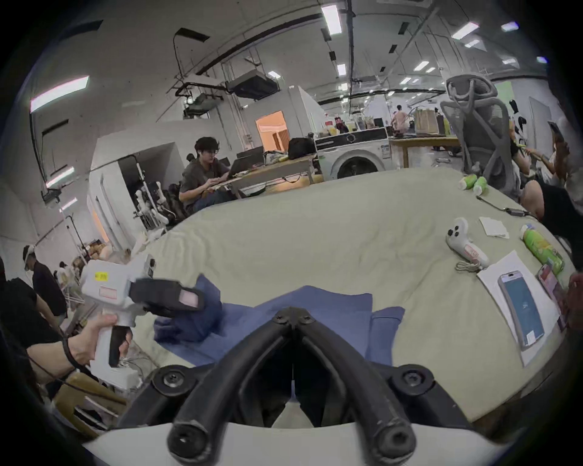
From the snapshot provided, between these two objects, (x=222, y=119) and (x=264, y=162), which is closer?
(x=264, y=162)

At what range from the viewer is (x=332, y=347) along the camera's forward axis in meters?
0.067

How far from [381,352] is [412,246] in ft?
0.821

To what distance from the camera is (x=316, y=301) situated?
0.279 m

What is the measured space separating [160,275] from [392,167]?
162.8 centimetres

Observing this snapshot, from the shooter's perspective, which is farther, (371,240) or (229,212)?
(229,212)

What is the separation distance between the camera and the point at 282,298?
0.986ft

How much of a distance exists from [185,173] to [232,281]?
159.1 cm

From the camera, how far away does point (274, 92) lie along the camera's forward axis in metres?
4.898

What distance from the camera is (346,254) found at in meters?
0.378

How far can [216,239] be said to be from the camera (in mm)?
671

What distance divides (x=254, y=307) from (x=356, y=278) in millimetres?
201

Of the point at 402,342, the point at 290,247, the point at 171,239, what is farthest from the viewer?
the point at 171,239

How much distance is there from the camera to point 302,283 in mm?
340

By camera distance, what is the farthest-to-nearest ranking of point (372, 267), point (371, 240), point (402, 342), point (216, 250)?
point (216, 250) > point (371, 240) > point (372, 267) > point (402, 342)

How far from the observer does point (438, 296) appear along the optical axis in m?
0.201

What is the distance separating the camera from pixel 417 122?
99.1 centimetres

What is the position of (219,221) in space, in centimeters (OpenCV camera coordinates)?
(-39.3, -6.2, 89.7)

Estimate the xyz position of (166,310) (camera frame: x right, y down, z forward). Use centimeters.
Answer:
(-18.8, 11.5, 19.8)

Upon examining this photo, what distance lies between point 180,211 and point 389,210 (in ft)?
17.595

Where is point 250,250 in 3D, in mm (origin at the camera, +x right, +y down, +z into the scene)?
(-124, 53, 515)

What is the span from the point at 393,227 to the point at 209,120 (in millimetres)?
6962
